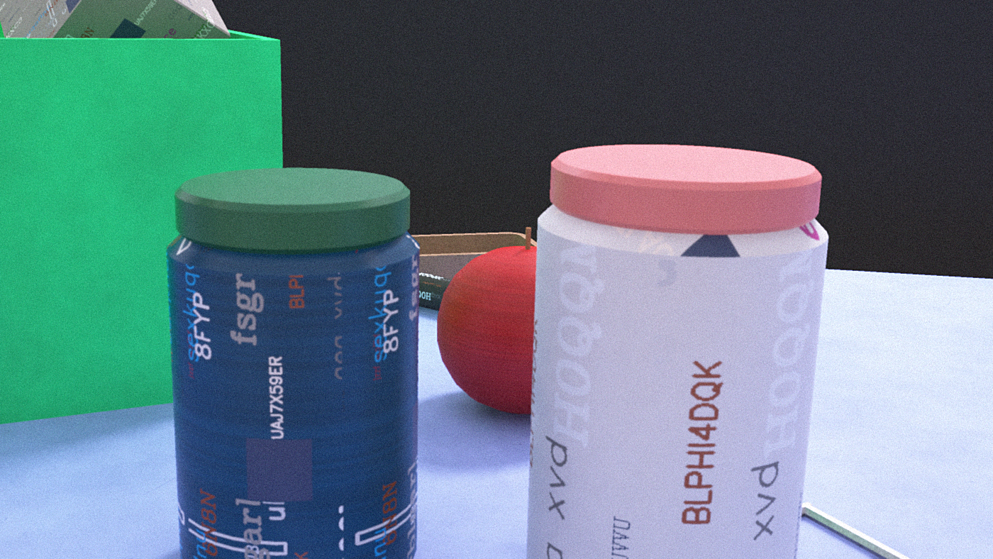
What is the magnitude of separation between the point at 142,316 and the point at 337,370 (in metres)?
0.221

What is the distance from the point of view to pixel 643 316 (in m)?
0.326

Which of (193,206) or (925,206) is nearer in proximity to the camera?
(193,206)

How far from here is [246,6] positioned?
1046mm

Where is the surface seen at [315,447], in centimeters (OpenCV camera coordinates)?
(-5.5, 5.1, 35.2)

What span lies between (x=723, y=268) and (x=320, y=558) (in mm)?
154

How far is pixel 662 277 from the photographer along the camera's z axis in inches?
12.65

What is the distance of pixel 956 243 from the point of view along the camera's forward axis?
99.9 cm

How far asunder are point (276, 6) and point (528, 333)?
2.078ft

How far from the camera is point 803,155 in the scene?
1001mm

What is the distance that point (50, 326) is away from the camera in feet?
1.704

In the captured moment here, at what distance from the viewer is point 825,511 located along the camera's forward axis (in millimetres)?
453

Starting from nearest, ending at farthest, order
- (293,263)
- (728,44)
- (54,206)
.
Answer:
(293,263), (54,206), (728,44)

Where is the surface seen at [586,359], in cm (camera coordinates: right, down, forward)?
(2.6, 2.3, 33.8)

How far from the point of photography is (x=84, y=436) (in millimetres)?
508

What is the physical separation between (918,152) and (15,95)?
0.751m

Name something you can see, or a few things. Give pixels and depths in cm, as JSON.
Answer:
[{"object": "jar", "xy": [295, 365], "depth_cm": 34.4}]

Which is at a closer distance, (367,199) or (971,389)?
(367,199)
